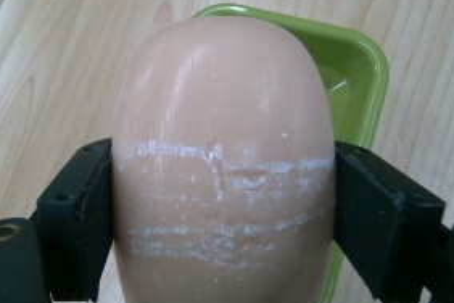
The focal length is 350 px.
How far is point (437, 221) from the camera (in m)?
0.067
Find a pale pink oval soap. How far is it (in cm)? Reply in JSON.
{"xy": [222, 184], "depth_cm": 7.4}
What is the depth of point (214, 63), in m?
0.079
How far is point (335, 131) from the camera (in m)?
0.171
